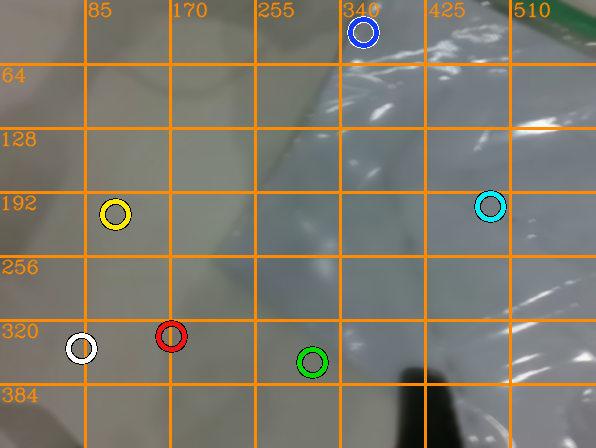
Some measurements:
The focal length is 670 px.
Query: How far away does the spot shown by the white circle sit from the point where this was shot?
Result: About 46.6 centimeters
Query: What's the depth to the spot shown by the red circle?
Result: About 43.6 centimeters
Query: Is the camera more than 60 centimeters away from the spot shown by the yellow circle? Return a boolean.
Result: False
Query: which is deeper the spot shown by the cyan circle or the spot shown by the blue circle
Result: The spot shown by the blue circle
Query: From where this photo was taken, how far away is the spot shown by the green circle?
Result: About 38.8 centimeters
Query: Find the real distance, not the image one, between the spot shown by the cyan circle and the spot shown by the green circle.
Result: About 13.4 centimeters
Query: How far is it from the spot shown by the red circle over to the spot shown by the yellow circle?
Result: About 10.2 centimeters
